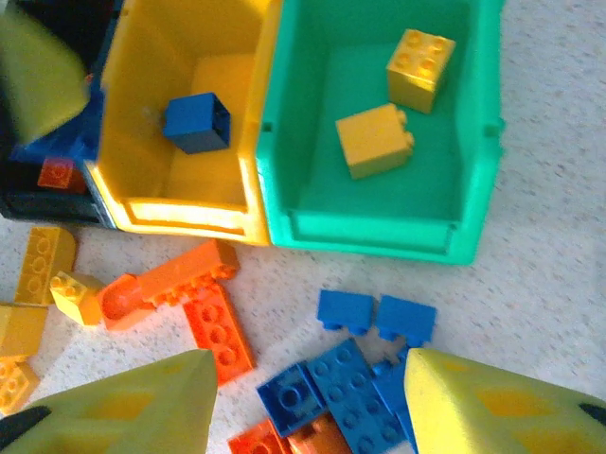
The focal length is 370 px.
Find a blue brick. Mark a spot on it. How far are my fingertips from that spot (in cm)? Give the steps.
Where the fingertips would meet: pixel (309, 368), depth ≈ 9.3 cm
Blue brick: pixel (342, 309), depth ≈ 21.7 cm
Ahead = object depth − fingertip depth = 21.7 − 9.3 = 12.4 cm
Right of the fingertips ≈ 2.1 cm
Down from the fingertips ≈ 1.2 cm
Straight-line distance = √(ahead² + right² + down²) = √(12.4² + 2.1² + 1.2²) = 12.6 cm
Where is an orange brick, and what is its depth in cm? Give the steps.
Pixel: (211, 316)
Edge pixels: (201, 291), (236, 377)
Size in pixels = √((236 − 201)² + (377 − 291)²) = 93 px
Physical size ≈ 6.4 cm
Distance from the camera = focal length × physical size ÷ size in pixels = 370 × 6.4 ÷ 93 = 25.5 cm
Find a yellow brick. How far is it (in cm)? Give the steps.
Pixel: (418, 63)
Edge pixels: (390, 60), (442, 78)
Size in pixels = √((442 − 390)² + (78 − 60)²) = 55 px
Physical size ≈ 3.5 cm
Distance from the camera = focal length × physical size ÷ size in pixels = 370 × 3.5 ÷ 55 = 23.5 cm
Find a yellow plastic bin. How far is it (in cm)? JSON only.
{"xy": [182, 47], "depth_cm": 30.7}
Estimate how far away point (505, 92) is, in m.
0.254
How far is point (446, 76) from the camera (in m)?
0.251
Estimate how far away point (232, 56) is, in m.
0.319
